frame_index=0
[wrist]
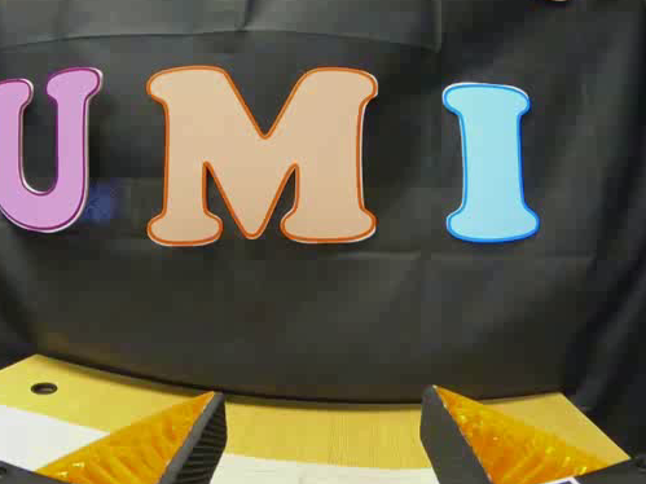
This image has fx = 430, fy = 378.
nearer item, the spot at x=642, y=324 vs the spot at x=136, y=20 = spot at x=136, y=20
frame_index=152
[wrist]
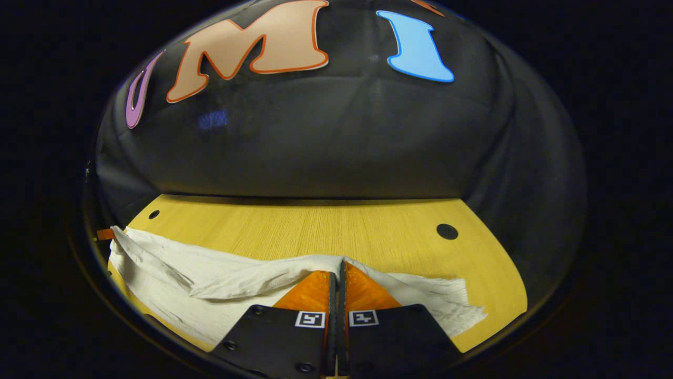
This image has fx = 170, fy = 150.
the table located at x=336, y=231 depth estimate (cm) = 33.5
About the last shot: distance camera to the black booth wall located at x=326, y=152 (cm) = 32.5
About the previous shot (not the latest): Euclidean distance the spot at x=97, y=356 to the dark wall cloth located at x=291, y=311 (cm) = 40.2
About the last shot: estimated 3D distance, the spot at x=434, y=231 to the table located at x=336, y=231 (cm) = 21.3
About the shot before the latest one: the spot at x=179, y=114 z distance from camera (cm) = 57.9
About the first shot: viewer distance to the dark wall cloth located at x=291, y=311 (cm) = 65.9
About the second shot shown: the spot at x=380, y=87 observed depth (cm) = 25.2
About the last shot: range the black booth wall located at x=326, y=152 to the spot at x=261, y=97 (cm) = 18.5
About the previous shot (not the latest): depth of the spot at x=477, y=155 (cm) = 62.9
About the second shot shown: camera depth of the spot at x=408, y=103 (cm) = 26.7
